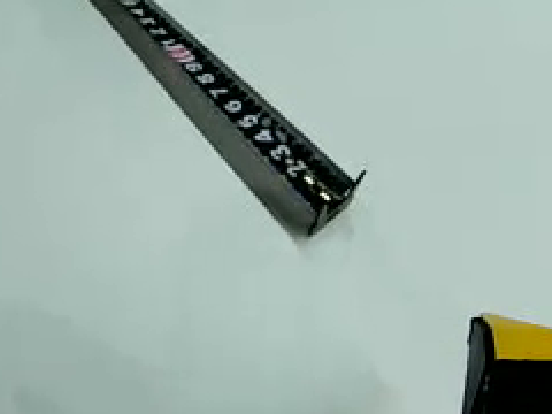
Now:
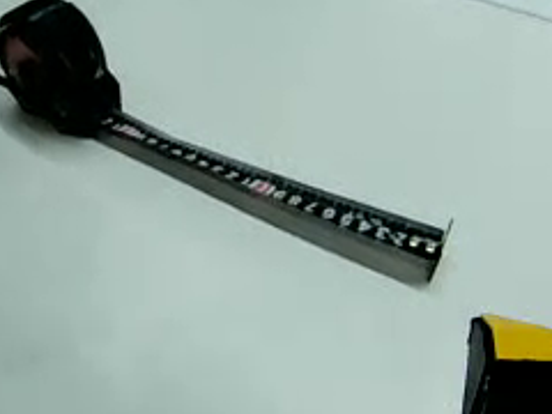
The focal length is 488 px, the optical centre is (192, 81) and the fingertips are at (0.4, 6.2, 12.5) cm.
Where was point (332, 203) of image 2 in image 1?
[243, 97]
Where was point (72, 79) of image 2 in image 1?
out of view
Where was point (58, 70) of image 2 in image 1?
out of view
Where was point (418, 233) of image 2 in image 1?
[320, 171]
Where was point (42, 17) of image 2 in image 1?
out of view
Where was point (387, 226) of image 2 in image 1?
[290, 147]
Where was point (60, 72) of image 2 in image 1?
out of view
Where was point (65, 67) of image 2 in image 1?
out of view
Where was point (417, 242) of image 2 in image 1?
[313, 181]
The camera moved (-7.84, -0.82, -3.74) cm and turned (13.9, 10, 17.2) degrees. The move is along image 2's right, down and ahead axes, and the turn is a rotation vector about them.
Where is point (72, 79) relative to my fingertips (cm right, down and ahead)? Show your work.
Match in image 1: out of view, so can't triangulate
Depth by eye ~ 30.4 cm
Right of the camera ~ -7.7 cm
Down from the camera ~ -0.1 cm
From the fingertips = (right, down, depth) - fingertips = (-7.7, -0.1, 30.4) - (0.4, 6.2, 12.5) = (-8.1, -6.3, 17.9) cm
Between the fingers? no
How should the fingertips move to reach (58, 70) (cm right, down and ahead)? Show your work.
Match in image 1: out of view, so can't triangulate
Depth by eye ~ 30.6 cm
Right of the camera ~ -8.6 cm
Down from the camera ~ -0.7 cm
From the fingertips = (right, down, depth) - fingertips = (-8.6, -0.7, 30.6) - (0.4, 6.2, 12.5) = (-9.0, -6.9, 18.1) cm
Between the fingers? no
